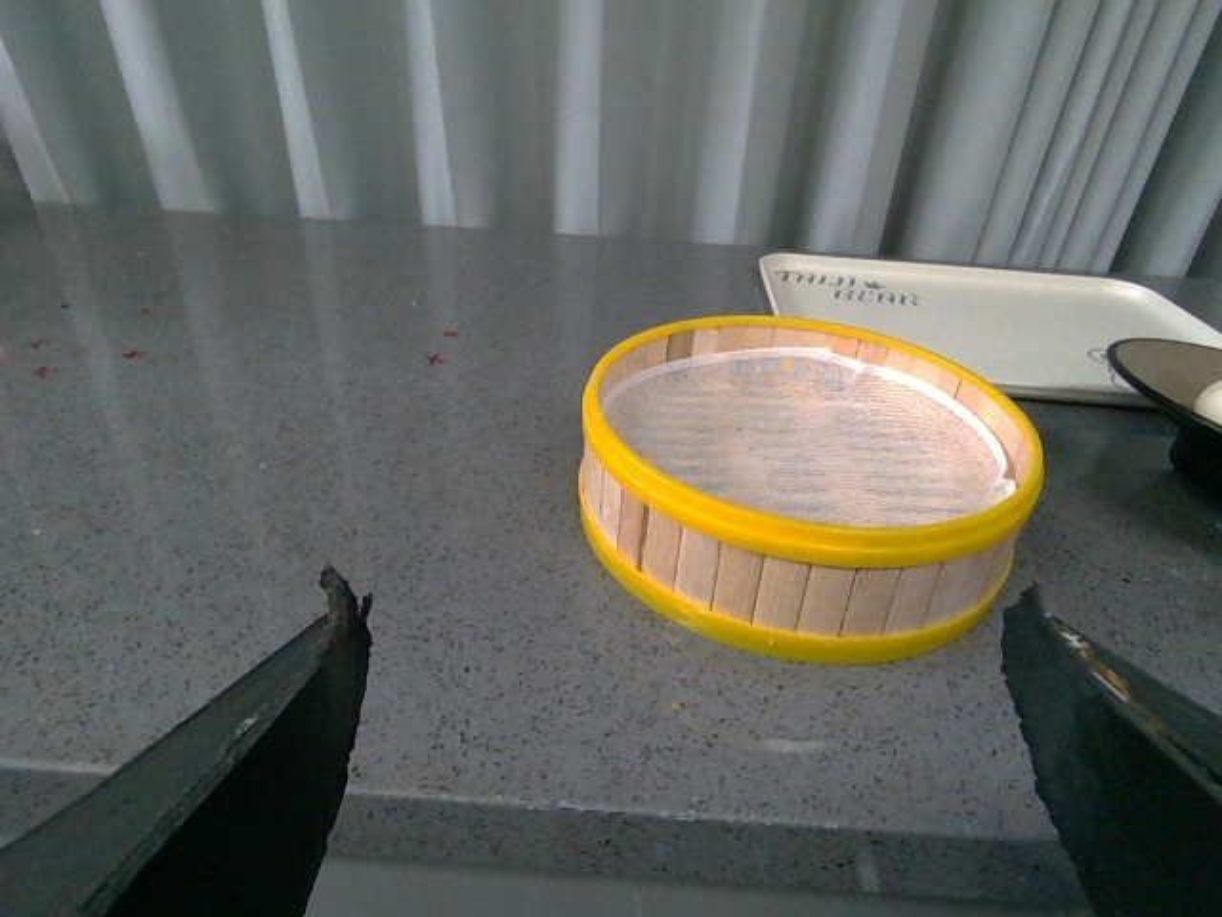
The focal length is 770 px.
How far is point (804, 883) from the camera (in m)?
0.262
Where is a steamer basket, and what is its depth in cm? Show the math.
Location: (774, 583)
Endpoints: (585, 435), (1013, 542)
Size in pixels = sqrt((1013 - 585)^2 + (542 - 435)^2) = 441 px
Physical size: about 18.7 cm
Depth = focal length * physical size / size in pixels = 770 * 18.7 / 441 = 32.7 cm
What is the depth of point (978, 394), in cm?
39.8
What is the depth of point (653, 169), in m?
0.806
